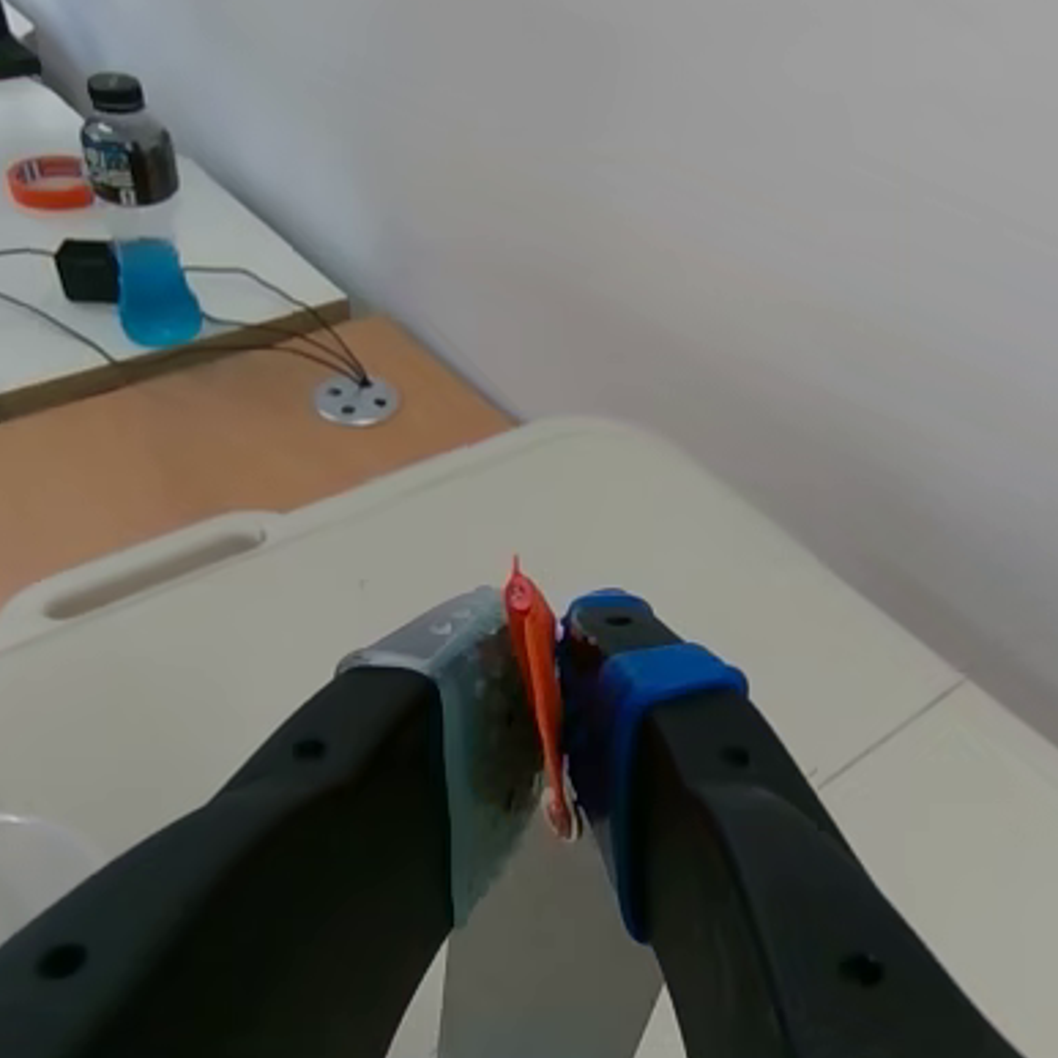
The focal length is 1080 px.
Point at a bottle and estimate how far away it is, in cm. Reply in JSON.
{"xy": [129, 148], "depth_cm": 82.9}
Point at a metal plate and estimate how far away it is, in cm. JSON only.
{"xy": [343, 400], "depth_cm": 94.1}
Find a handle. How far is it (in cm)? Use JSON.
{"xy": [129, 572], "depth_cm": 48.8}
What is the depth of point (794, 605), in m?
0.520
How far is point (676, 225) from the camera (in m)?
0.712
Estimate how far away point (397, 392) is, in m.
0.963
